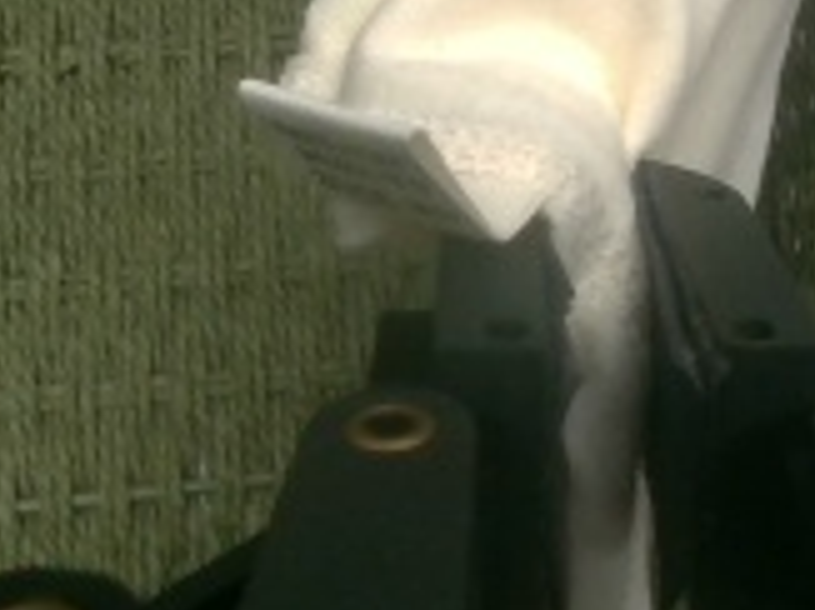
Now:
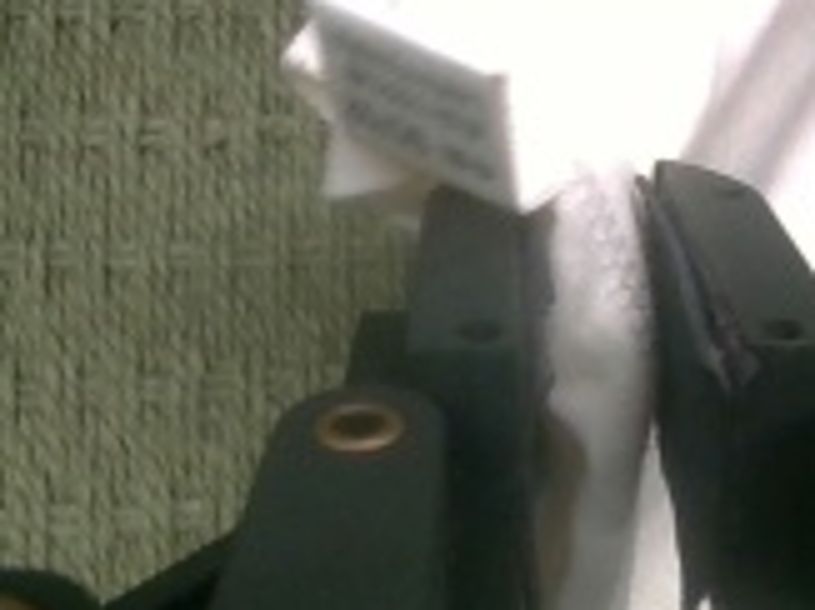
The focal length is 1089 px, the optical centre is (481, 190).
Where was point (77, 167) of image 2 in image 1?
out of view
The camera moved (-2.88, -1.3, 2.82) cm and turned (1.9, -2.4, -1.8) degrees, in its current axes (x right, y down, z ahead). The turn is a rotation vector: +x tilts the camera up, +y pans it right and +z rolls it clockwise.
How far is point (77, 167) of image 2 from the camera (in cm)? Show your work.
Match in image 1: out of view, so can't triangulate
Depth by eye ~ 22.6 cm
